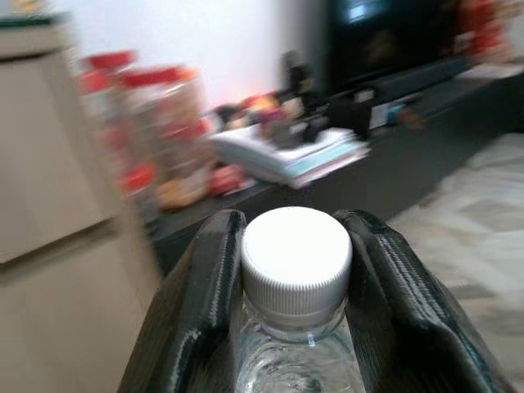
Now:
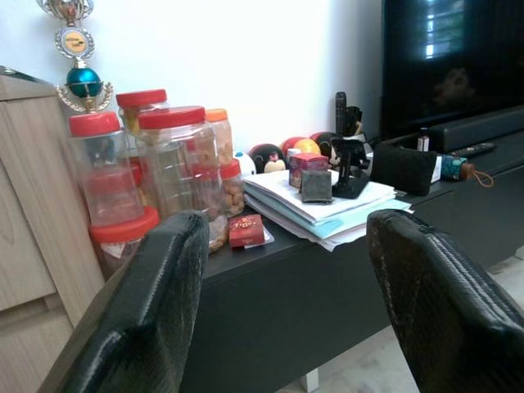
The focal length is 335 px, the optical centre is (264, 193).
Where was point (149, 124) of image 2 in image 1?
[129, 83]
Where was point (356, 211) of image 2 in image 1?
[318, 154]
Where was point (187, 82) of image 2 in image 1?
[145, 44]
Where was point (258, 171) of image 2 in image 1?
[222, 129]
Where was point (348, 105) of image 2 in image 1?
[296, 63]
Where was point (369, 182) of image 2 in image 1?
[326, 130]
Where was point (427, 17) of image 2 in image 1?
out of view
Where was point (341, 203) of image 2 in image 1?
[306, 148]
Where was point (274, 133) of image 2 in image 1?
[232, 92]
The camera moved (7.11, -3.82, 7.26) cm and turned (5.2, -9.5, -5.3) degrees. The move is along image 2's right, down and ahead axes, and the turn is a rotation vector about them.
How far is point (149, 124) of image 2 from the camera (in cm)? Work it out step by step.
Same point in image 1: (129, 83)
Lens distortion: small
Corrected for the turn = (129, 83) rotated by (-5.2, 9.5, 5.3) degrees = (201, 112)
Parallax in x = 201 − 149 = 52 px
Pixels from centre = 201 − 264 = -63 px
Depth = (focal length × move right − pixels from centre × move ahead) ÷ parallax = (335 × 7.11 − (-63) × 7.26) ÷ 52 = (2381.85 − (-457.38)) ÷ 52 = 2839.23 ÷ 52 = 54.6 cm
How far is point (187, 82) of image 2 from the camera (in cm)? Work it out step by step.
Same point in image 1: (145, 44)
Lens distortion: small
Corrected for the turn = (145, 44) rotated by (-5.2, 9.5, 5.3) degrees = (219, 77)
Parallax in x = 219 − 187 = 32 px
Pixels from centre = 219 − 264 = -45 px
Depth = (focal length × move right − pixels from centre × move ahead) ÷ parallax = (335 × 7.11 − (-45) × 7.26) ÷ 32 = (2381.85 − (-326.7)) ÷ 32 = 2708.55 ÷ 32 = 84.6 cm
